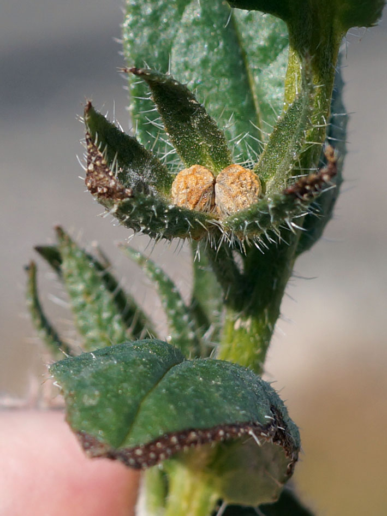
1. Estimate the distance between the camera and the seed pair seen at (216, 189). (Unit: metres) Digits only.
0.045
